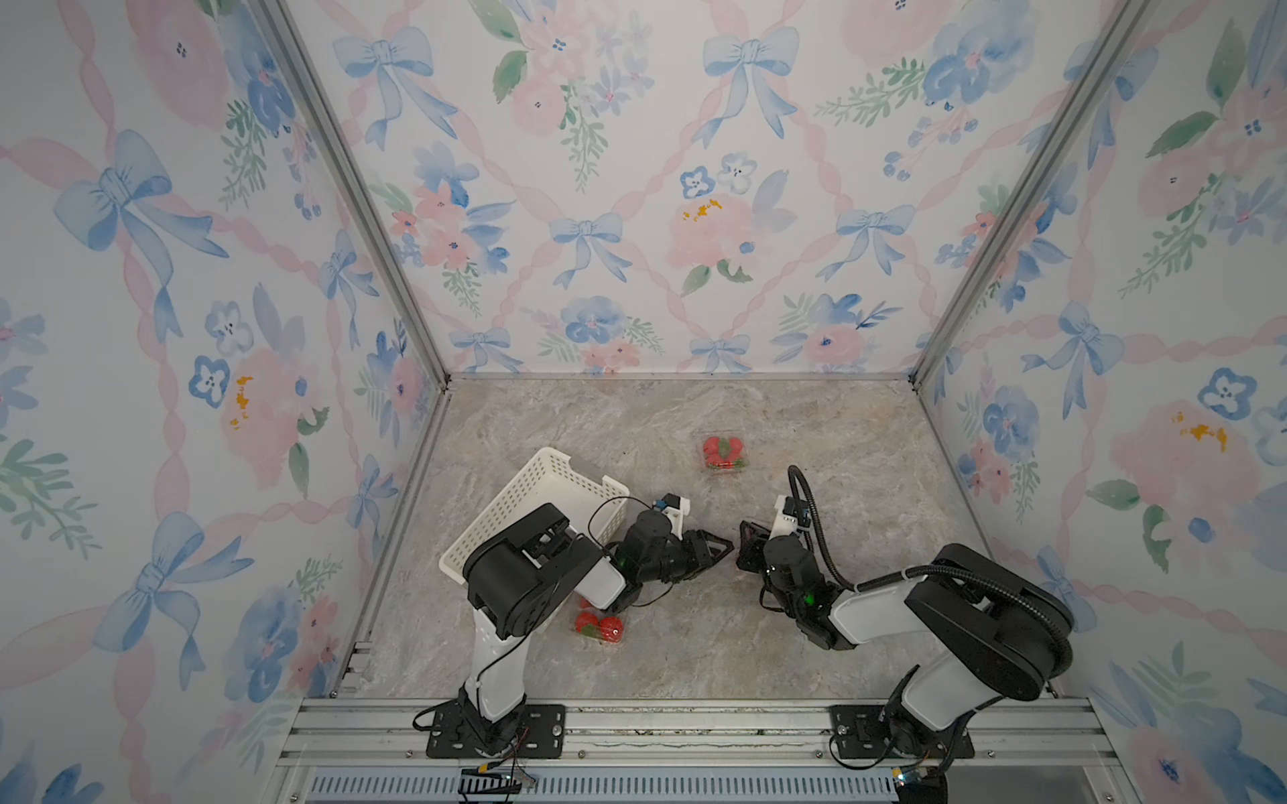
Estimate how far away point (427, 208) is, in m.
0.943
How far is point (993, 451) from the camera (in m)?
1.010
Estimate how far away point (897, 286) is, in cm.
107.4
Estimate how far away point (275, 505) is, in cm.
71.7
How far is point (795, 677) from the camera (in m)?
0.812
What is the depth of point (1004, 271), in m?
0.985
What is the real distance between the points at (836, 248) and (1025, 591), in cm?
74.0
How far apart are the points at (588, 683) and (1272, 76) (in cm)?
115.6
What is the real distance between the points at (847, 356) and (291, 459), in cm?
115.5
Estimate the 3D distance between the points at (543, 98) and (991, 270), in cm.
90.2
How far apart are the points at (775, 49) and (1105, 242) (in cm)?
61.0
